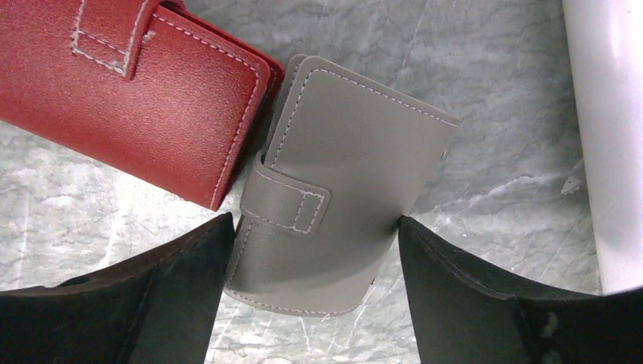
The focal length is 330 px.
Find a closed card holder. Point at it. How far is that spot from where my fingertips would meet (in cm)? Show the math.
Where the fingertips would meet: at (314, 222), depth ~ 14.9 cm
Closed card holder: at (344, 152), depth ~ 12.1 cm
Forward = object depth - fingertip depth = 12.1 - 14.9 = -2.8 cm
Right of the fingertips ~ 1.2 cm
Down from the fingertips ~ -2.9 cm
Straight-line distance = sqrt(forward**2 + right**2 + down**2) = sqrt((-2.8)**2 + 1.2**2 + (-2.9)**2) = 4.2 cm
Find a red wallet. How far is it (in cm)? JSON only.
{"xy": [128, 83], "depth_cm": 11.2}
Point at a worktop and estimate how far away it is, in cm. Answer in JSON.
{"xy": [493, 189], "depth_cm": 16.5}
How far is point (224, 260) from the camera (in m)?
0.132
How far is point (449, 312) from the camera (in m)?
0.085
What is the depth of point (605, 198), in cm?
14.6
